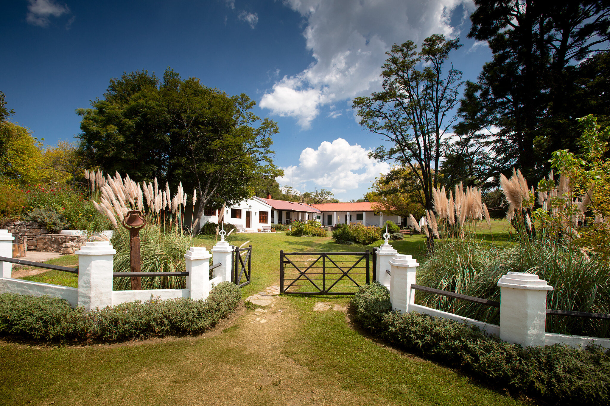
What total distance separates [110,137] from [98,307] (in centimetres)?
1594

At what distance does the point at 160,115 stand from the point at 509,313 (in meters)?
18.4

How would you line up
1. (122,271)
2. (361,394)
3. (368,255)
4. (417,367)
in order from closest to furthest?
(361,394), (417,367), (122,271), (368,255)

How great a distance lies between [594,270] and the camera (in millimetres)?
3092

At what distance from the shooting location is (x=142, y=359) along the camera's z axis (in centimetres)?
324

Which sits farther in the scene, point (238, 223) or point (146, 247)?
point (238, 223)

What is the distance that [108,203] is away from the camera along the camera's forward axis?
15.4 feet

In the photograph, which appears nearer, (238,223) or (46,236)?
(46,236)

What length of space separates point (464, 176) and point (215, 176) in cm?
1556

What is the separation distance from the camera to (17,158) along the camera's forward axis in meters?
20.8

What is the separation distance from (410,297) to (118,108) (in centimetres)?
1999

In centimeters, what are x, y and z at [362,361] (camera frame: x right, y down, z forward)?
(76, 210, 328)

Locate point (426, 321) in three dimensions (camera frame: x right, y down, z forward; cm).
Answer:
(169, 166, 345)

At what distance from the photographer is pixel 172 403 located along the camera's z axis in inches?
98.0

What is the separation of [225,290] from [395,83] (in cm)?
1438

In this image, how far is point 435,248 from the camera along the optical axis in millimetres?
4879

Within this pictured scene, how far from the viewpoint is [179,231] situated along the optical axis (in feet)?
19.1

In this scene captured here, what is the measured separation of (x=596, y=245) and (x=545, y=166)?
9.94 meters

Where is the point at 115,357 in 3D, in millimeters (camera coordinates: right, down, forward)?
(-2474, 2024, 3242)

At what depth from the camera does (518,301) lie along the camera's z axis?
2.85 metres

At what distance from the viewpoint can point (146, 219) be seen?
5.62m

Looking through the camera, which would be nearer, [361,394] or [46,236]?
[361,394]

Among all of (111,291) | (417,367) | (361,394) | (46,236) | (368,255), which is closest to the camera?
(361,394)
